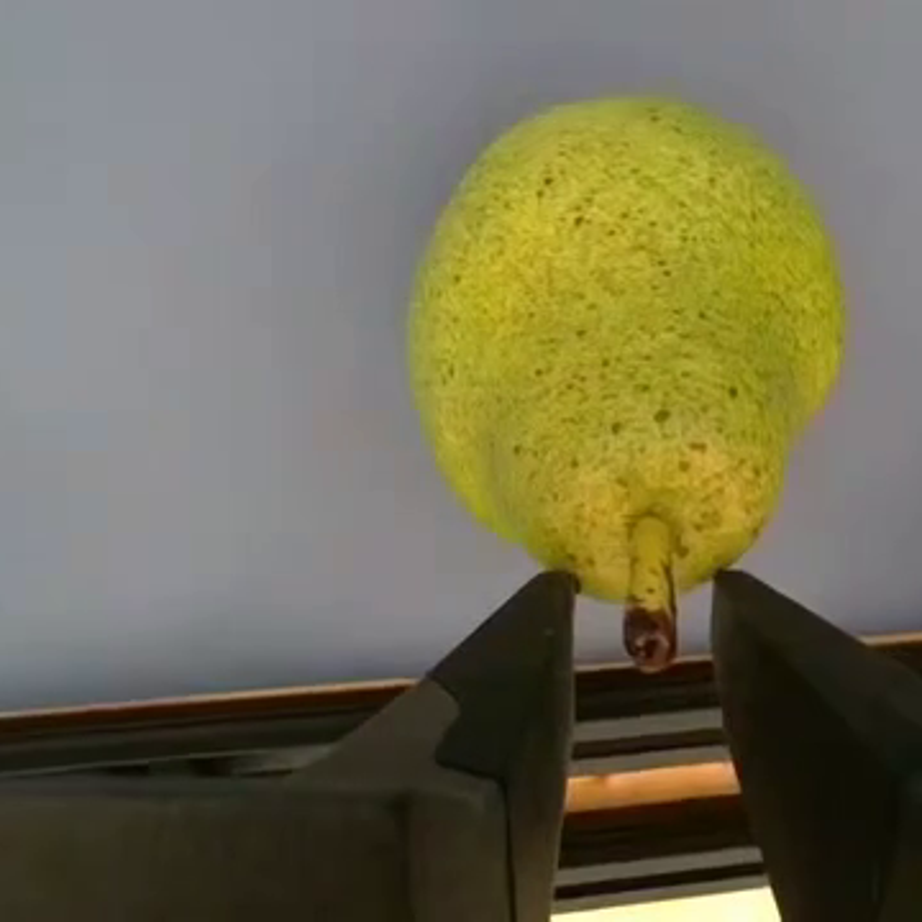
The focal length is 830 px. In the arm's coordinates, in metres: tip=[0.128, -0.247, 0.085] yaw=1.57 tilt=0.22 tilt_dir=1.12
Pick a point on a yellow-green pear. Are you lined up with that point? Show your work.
Yellow-green pear: pixel (628, 352)
Going straight down, the gripper lands at: (641, 613)
Offset right in the picture ~ 0.004 m
Offset up in the picture ~ 0.028 m
Picture right, in the arm's axes = (cos(yaw), sin(yaw)) = (cos(1.57), sin(1.57)) = (0.001, 1.000)
Picture up, in the arm's axes = (-sin(yaw), cos(yaw)) = (-1.000, 0.001)
Move = offset right * picture right + offset up * picture up = 0.004 * (0.001, 1.000) + 0.028 * (-1.000, 0.001) = (-0.028, 0.004) m
New position = tip + move = (0.128, -0.247) + (-0.028, 0.004) = (0.100, -0.243) m
Length of the move = sqrt((-0.028)**2 + 0.004**2) = 0.028 m
Lined up (within 0.02 m)? 0.028 >= 0.02, so no
